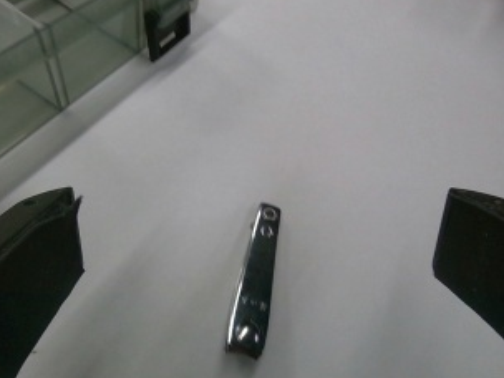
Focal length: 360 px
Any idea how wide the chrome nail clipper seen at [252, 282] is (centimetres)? 1.2
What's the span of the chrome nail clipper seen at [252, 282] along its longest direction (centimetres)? 5.6
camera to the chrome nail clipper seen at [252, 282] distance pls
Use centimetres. 12.2
